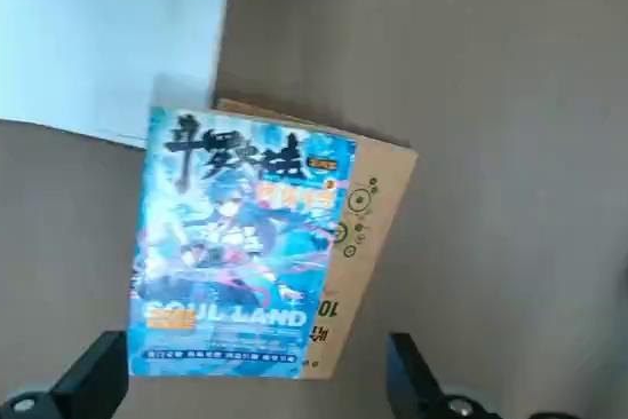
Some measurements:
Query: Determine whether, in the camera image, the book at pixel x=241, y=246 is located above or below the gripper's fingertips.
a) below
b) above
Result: b)
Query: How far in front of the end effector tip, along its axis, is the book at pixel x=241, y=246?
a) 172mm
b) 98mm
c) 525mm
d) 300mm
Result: a)
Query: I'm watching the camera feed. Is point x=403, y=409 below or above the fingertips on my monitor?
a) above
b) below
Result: b)
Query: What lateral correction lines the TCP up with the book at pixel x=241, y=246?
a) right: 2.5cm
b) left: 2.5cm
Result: b)
